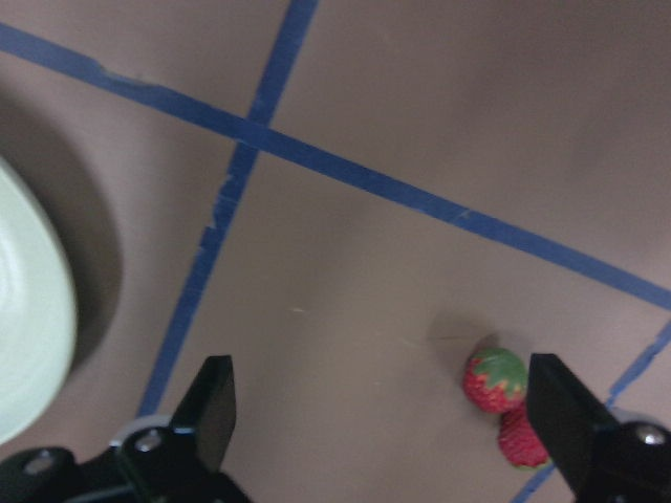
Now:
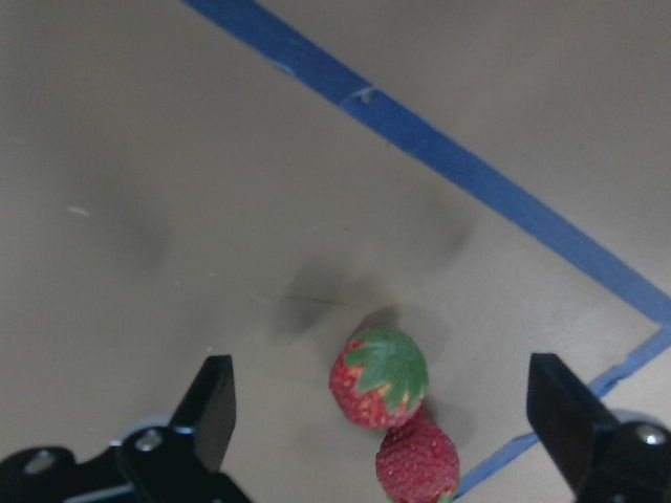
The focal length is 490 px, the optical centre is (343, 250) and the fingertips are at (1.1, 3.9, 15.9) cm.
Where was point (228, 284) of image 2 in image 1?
[388, 337]
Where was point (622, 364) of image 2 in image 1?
[654, 342]
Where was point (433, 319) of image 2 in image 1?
[522, 336]
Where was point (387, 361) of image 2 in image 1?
[502, 367]
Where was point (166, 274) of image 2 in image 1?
[350, 339]
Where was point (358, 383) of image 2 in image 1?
[486, 383]
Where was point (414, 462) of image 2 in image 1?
[526, 434]
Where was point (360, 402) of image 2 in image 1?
[488, 396]
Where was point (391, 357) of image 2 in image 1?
[504, 364]
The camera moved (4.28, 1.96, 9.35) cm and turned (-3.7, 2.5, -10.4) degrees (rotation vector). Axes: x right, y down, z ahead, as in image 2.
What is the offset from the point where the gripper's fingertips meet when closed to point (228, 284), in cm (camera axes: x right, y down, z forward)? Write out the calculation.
Same point in image 1: (388, 337)
Lens distortion: small
Corrected for the turn = (388, 337) rotated by (3.7, -2.5, 10.4) degrees = (353, 309)
Disparity in x = 353 - 228 = 125 px
Pixels from centre = 353 - 343 = 10 px
Depth = (focal length * move right - pixels from centre * move ahead) / disparity = (490 * 4.28 - 10 * 9.35) / 125 = (2097.2 - 93.5) / 125 = 2003.7 / 125 = 16.0 cm
Right of the camera = (x - centre x) * depth / focal length = (228 - 343) * 16.0 / 490 = -3.8 cm
Down from the camera = (y - centre y) * depth / focal length = (284 - 250) * 16.0 / 490 = 1.1 cm
From the fingertips = (right, down, depth) - fingertips = (-3.8, 1.1, 16.0) - (1.1, 3.9, 15.9) = (-4.9, -2.8, 0.1) cm
Between the fingers? no
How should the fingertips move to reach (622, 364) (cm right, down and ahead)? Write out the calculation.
Same point in image 1: (654, 342)
Lens distortion: small, but there's too little parallax to triangulate reliably
Estimated depth ~ 17.9 cm
Right of the camera = (x - centre x) * depth / focal length = (622 - 343) * 17.9 / 490 = 10.2 cm
Down from the camera = (y - centre y) * depth / focal length = (364 - 250) * 17.9 / 490 = 4.2 cm
From the fingertips = (right, down, depth) - fingertips = (10.2, 4.2, 17.9) - (1.1, 3.9, 15.9) = (9.1, 0.3, 2.0) cm
Between the fingers? no
